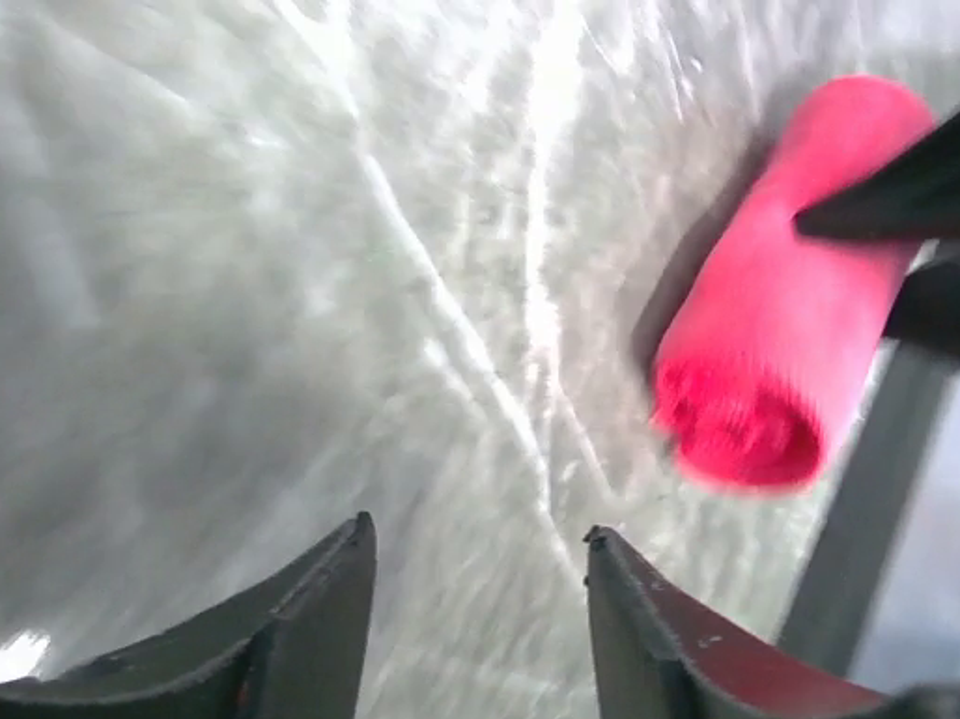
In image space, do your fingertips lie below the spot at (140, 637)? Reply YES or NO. NO
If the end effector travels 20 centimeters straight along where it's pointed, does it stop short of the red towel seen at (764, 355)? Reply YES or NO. NO
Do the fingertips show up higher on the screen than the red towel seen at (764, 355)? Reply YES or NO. NO
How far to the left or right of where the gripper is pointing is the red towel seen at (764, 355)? right: 0.086 meters
